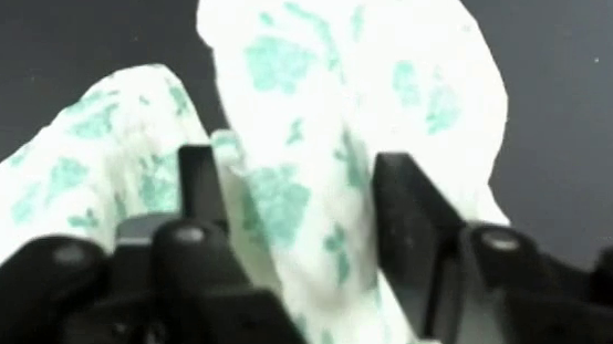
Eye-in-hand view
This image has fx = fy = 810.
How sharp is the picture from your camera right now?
It is rather blurry, with soft edges throughout.
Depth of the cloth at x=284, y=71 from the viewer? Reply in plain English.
The cloth at x=284, y=71 appears at a camera distance of 16.6 centimetres.
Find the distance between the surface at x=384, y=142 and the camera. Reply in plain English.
The surface at x=384, y=142 sits 17.7 centimetres from the camera.
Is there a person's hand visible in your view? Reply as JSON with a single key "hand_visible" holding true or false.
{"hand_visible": false}
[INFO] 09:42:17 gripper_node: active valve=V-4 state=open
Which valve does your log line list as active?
The log line lists V-4 as the active valve.
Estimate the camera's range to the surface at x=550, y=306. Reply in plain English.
The surface at x=550, y=306 lies at roughly 11.1 centimetres from the camera.
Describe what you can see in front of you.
The black fingers of my gripper reach up from the bottom of the view. Around and between them is rumpled white fabric with a green pattern, lying against a dark grey surface.
